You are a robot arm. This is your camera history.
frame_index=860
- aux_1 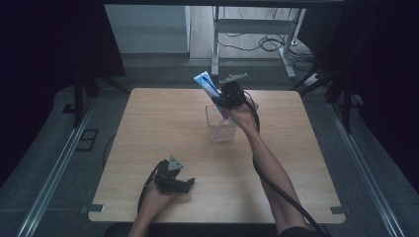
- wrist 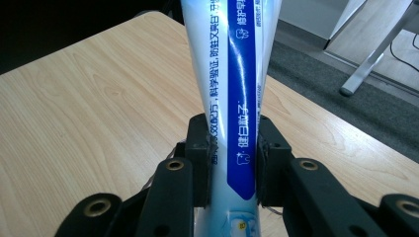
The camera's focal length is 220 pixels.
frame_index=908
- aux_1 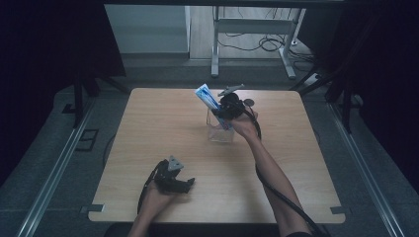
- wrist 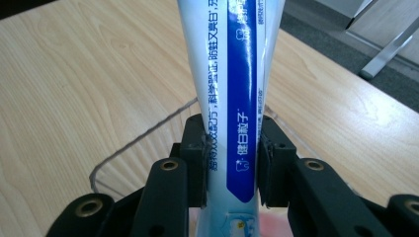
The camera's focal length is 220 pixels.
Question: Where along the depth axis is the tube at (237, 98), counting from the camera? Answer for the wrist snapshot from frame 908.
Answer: 8.0 cm

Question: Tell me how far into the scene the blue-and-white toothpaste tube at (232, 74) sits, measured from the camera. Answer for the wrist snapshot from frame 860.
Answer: 8.0 cm

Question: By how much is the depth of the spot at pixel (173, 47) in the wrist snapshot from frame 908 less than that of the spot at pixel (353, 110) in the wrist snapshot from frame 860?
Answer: 79.8 cm

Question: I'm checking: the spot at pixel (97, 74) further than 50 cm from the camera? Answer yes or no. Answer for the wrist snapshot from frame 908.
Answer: No

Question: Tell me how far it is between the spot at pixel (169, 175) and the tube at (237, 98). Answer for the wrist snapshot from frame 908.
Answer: 3.6 cm

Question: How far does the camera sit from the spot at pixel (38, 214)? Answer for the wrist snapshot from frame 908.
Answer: 18.5 cm

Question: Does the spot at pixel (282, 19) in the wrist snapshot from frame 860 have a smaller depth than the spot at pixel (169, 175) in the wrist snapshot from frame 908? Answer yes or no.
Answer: No

